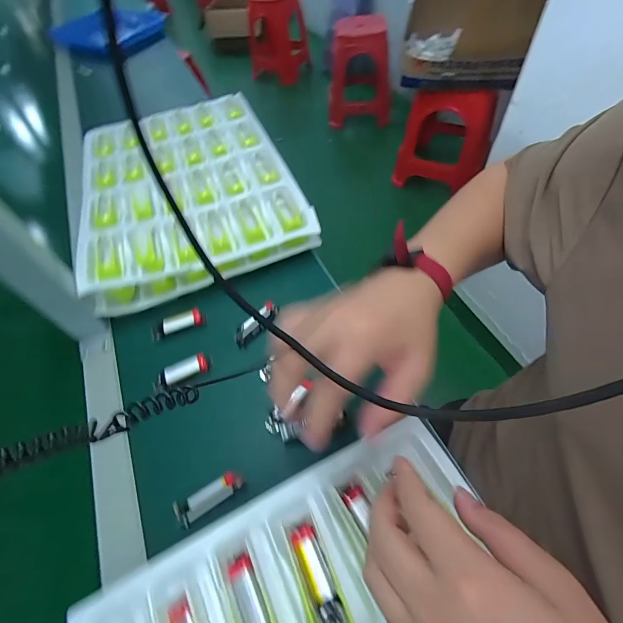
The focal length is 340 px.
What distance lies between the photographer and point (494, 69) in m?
1.219

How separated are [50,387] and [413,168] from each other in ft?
5.416

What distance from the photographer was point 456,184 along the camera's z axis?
1.706 metres

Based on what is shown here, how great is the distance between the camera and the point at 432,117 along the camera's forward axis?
1.673 meters

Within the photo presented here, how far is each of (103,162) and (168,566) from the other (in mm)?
628

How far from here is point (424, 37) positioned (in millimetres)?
1451

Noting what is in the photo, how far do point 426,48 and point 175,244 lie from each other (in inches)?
58.71

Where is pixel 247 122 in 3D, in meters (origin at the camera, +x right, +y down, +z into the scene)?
(-0.115, -0.341, 0.620)

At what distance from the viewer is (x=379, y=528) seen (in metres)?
0.207

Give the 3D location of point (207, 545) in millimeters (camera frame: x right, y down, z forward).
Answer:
(-83, 188, 276)

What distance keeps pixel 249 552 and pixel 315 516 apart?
58 millimetres

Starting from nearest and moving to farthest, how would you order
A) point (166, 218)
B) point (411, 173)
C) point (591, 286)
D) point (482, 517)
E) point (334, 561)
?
1. point (482, 517)
2. point (591, 286)
3. point (334, 561)
4. point (166, 218)
5. point (411, 173)

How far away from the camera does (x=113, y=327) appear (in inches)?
17.80

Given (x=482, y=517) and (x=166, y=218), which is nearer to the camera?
(x=482, y=517)

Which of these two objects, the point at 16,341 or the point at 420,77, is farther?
the point at 420,77

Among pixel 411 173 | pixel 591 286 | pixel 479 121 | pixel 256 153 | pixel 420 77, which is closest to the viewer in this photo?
pixel 591 286

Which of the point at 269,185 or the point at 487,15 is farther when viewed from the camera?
the point at 487,15

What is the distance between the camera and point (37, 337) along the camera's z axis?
22.20 inches

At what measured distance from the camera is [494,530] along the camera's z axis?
0.643 ft

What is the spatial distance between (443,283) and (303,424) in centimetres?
15.5

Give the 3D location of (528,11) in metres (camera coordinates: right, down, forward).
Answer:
(0.680, -0.943, 1.081)

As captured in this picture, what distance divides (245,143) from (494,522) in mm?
614

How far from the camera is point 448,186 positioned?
5.615 ft
